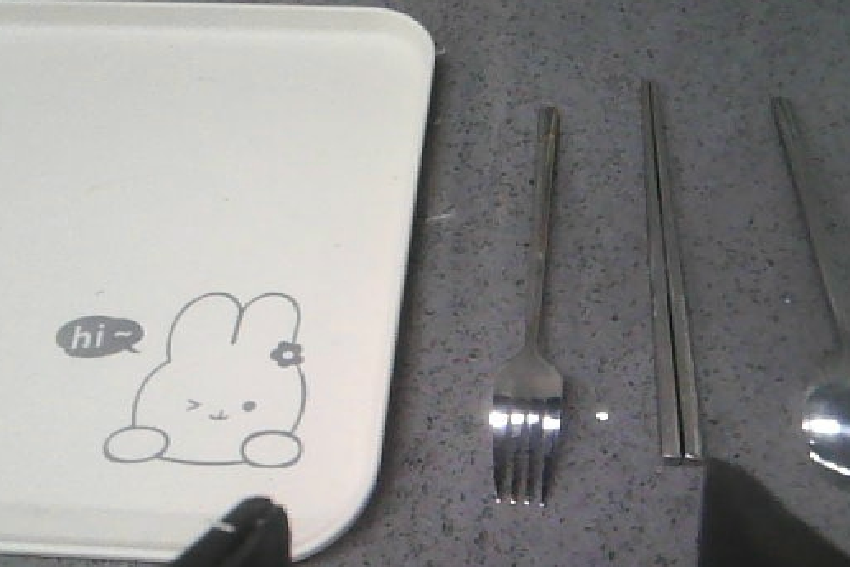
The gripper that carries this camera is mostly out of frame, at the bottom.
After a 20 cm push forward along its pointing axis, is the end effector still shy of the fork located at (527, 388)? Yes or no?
no
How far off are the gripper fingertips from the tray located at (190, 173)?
28.1 cm
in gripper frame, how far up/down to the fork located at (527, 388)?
4.9 cm down
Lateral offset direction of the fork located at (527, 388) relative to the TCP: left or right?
right
